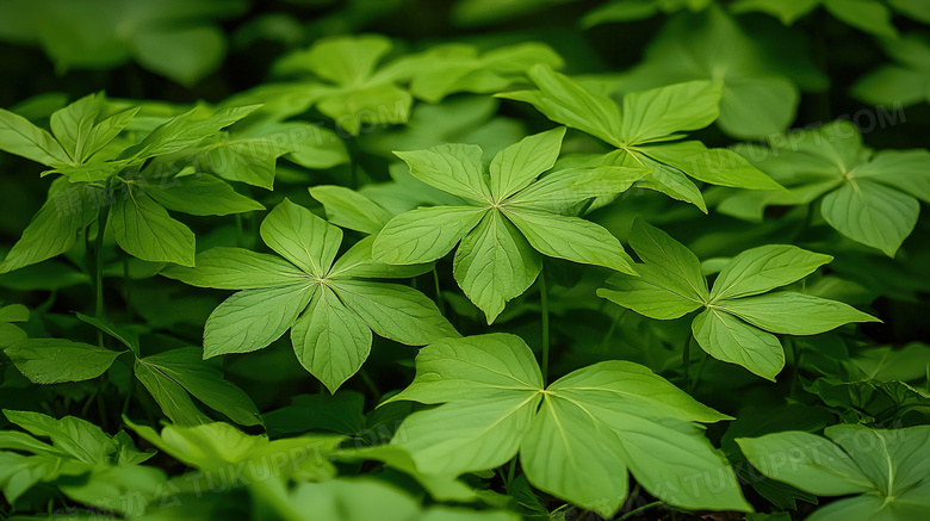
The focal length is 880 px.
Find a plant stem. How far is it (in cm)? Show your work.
Location: (100, 267)
Opposite edges: (98, 343), (107, 184)
Size in pixels = √((107 − 98)² + (343 − 184)²) = 159 px
Physical size ≈ 8.2 cm
Distance = focal length × physical size / size in pixels = 880 × 8.2 / 159 = 45.4 cm
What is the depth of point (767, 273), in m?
0.439
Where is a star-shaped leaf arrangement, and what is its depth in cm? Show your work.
Location: (563, 427)
Opposite edges: (402, 391), (731, 470)
Size in pixels = √((731 − 402)² + (470 − 391)²) = 338 px
Physical size ≈ 14.2 cm
Distance = focal length × physical size / size in pixels = 880 × 14.2 / 338 = 37.0 cm
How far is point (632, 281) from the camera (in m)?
0.434
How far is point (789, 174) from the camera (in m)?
0.534
